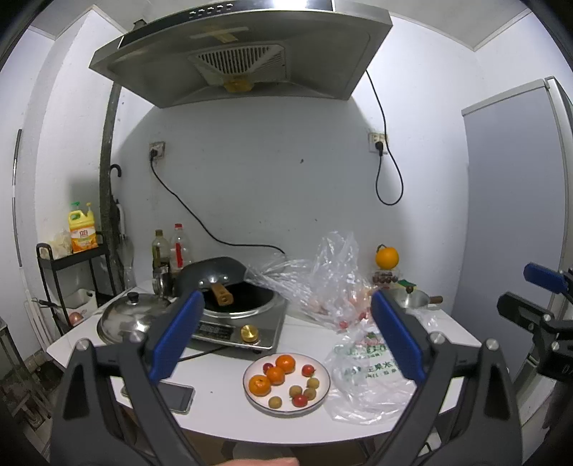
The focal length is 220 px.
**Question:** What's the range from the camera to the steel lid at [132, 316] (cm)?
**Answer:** Roughly 51.5 centimetres.

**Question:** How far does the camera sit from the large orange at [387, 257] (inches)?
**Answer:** It's roughly 30.5 inches from the lens.

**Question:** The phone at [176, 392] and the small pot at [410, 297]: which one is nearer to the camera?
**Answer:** The phone, I think.

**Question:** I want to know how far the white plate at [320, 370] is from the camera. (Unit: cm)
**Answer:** It's 40.7 centimetres away.

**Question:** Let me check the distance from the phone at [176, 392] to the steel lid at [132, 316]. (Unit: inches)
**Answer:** About 12.5 inches.

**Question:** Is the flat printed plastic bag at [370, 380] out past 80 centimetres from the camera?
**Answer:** no

